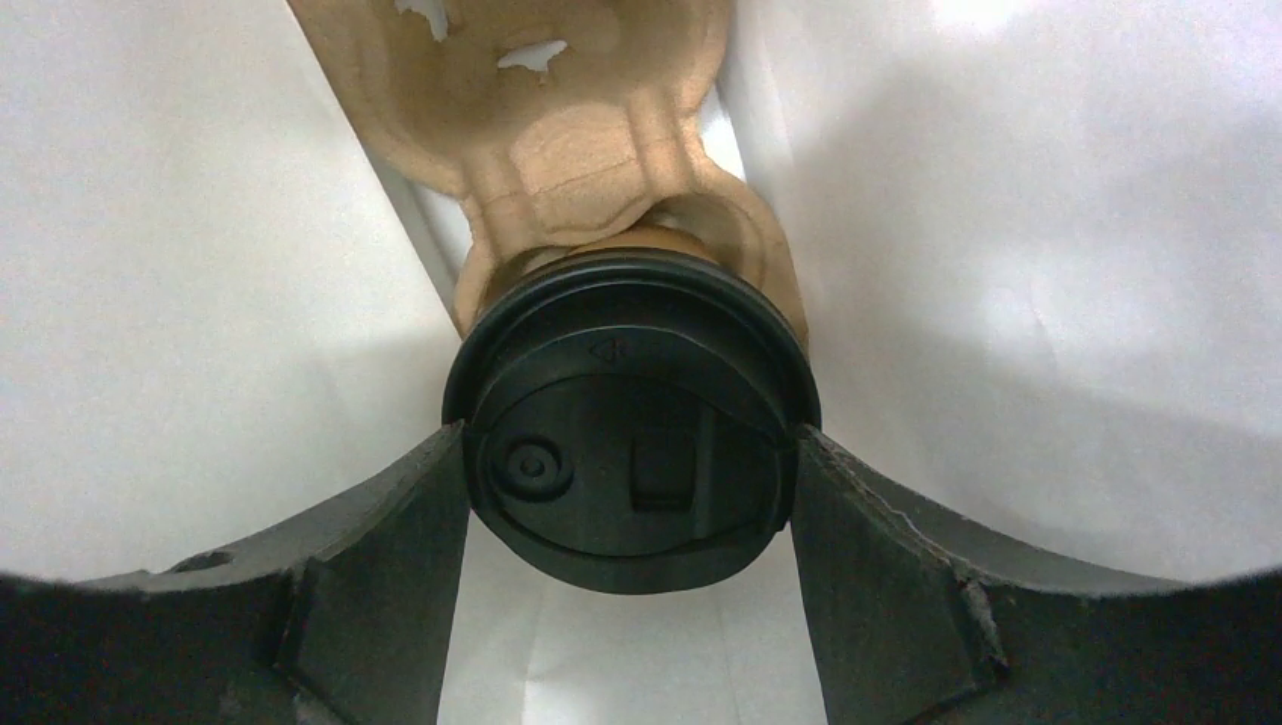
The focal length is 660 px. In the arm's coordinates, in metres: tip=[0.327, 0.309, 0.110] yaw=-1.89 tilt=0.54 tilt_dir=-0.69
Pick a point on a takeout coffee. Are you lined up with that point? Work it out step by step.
Takeout coffee: at (628, 438)
Spot straight below the gripper: (630, 438)
Error right in the image ≈ -0.003 m
Error up in the image ≈ 0.005 m
Image right, in the arm's axes = (cos(yaw), sin(yaw)) = (cos(-1.89), sin(-1.89)) = (-0.314, -0.949)
Image up, in the arm's axes = (-sin(yaw), cos(yaw)) = (0.949, -0.314)
Move = error right × image right + error up × image up = -0.003 × (-0.314, -0.949) + 0.005 × (0.949, -0.314) = (0.006, 0.001) m
Goal = tip + move = (0.327, 0.309) + (0.006, 0.001) = (0.333, 0.310) m
Distance to move = √(0.006² + 0.001²) = 0.006 m
Lined up (within 0.02 m)? 0.006 < 0.02, so yes
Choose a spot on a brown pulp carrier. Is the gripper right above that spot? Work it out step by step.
Brown pulp carrier: at (529, 106)
Spot straight below the gripper: (630, 438)
Error right in the image ≈ -0.015 m
Error up in the image ≈ 0.071 m
Image right, in the arm's axes = (cos(yaw), sin(yaw)) = (cos(-1.89), sin(-1.89)) = (-0.314, -0.949)
Image up, in the arm's axes = (-sin(yaw), cos(yaw)) = (0.949, -0.314)
Move = error right × image right + error up × image up = -0.015 × (-0.314, -0.949) + 0.071 × (0.949, -0.314) = (0.072, -0.008) m
Goal = tip + move = (0.327, 0.309) + (0.072, -0.008) = (0.399, 0.301) m
Distance to move = √(0.072² + (-0.008)²) = 0.072 m
Lined up (within 0.02 m)? 0.072 ≥ 0.02, so no
